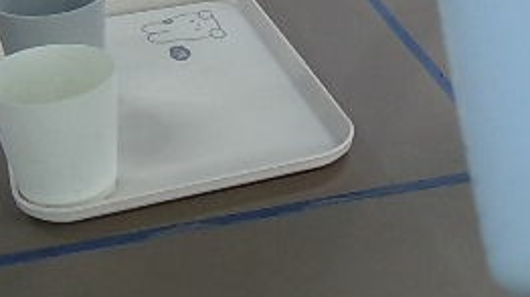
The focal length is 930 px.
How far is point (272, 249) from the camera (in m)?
0.535
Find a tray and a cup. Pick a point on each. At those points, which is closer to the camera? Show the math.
Tray: at (225, 106), depth ≈ 67.5 cm
Cup: at (49, 93), depth ≈ 57.0 cm
Comparison: 57.0 < 67.5
Closer: cup
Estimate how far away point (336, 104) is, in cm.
65.3
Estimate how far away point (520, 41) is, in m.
0.187
